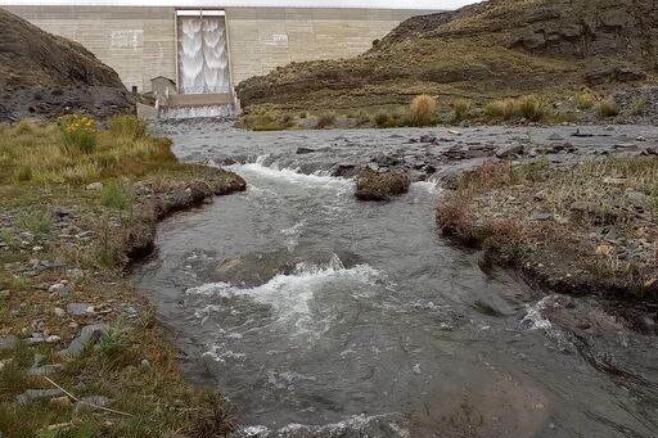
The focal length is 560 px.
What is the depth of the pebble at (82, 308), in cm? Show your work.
Edges: (66, 309), (94, 309)
True size ≈ 27.6 cm
Size in pixels = 94 − 66 = 28 px
Distance = focal length × true size / size in pixels = 560 × 27.6 / 28 = 552.0 cm
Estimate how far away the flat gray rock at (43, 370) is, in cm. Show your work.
Edges: (27, 372), (63, 367)
True size ≈ 27.1 cm
Size in pixels = √((63 − 27)² + (372 − 367)²) = 36 px
Distance = focal length × true size / size in pixels = 560 × 27.1 / 36 = 421.6 cm
